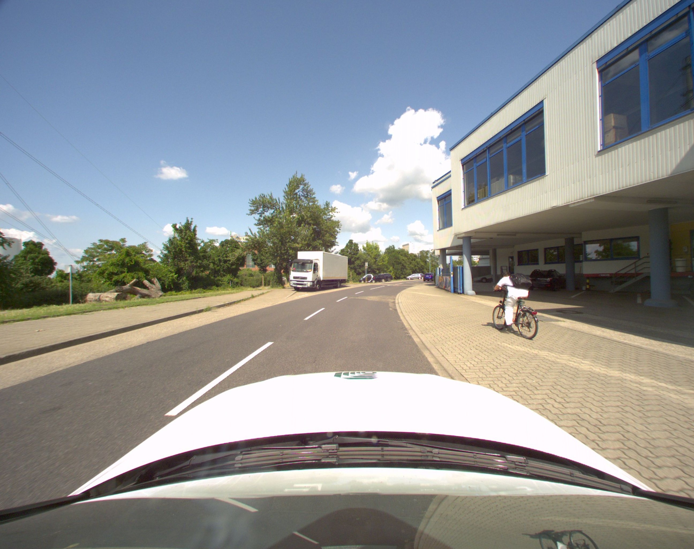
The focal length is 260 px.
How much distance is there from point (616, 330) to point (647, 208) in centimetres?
839

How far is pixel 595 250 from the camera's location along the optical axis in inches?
823

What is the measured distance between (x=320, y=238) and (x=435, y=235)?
13605 mm

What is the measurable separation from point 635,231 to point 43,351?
2805 cm

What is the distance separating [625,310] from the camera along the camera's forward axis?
10390 mm

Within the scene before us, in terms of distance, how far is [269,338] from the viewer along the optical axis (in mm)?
6247

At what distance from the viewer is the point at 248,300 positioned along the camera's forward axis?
15161 millimetres

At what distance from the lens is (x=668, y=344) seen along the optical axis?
522 cm

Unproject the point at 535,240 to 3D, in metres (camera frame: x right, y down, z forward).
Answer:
(16.53, -2.92, 23.41)

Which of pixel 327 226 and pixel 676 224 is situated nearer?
pixel 676 224

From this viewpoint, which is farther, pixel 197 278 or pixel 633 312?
pixel 197 278

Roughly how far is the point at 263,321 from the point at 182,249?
2812 centimetres

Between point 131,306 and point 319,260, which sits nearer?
point 131,306

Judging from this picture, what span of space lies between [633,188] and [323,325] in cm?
1186

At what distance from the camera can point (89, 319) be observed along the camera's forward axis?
26.8ft

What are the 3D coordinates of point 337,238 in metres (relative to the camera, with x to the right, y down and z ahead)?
(-1.71, -4.02, 30.93)

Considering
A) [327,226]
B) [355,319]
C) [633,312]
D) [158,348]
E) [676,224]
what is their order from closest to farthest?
[158,348] → [355,319] → [633,312] → [676,224] → [327,226]

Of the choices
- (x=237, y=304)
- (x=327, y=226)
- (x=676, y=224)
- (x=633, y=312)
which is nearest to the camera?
(x=633, y=312)

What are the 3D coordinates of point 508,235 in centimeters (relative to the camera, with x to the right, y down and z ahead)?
(1118, -261, 1849)

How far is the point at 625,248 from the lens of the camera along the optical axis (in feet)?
72.8

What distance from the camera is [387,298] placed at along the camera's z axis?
17.1 m

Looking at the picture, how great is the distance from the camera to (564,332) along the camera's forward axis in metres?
6.42

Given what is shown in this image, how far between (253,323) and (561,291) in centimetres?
2286
